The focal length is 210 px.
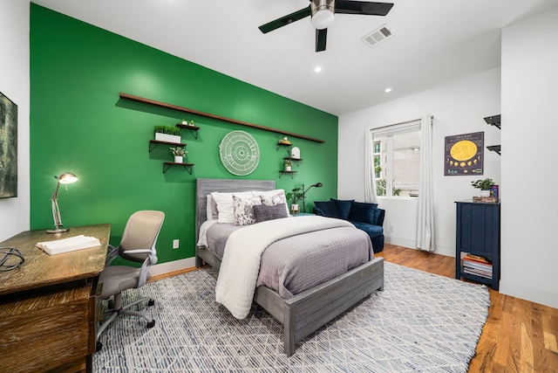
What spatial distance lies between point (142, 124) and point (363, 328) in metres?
3.26

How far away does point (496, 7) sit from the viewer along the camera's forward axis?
2084mm

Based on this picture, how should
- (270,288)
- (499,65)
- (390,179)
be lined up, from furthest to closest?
1. (390,179)
2. (499,65)
3. (270,288)

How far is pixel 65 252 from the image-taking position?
1.42 meters

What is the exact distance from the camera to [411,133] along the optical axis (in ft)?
13.9

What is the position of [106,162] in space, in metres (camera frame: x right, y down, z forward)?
(-2.00, -0.27, 2.46)

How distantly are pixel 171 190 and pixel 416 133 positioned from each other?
14.7 feet

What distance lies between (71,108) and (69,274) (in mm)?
2131

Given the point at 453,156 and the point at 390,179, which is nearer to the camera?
the point at 453,156

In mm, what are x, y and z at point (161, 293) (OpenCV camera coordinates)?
(-1276, 1166, 2305)

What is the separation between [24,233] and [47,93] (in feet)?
4.59

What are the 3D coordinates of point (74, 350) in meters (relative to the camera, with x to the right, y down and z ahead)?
(-0.98, 0.79, 1.02)

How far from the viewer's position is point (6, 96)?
1657mm

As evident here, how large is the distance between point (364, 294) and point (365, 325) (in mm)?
317

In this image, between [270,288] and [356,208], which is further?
[356,208]

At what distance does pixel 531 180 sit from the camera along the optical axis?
7.23ft

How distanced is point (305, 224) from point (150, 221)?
1506 millimetres

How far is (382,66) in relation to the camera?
3115mm

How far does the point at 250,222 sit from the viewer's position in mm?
2779

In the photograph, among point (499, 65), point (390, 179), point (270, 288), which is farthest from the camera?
point (390, 179)

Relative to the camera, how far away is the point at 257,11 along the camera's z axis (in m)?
2.18

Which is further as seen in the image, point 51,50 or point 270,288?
point 51,50

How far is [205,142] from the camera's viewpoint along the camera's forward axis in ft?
10.5
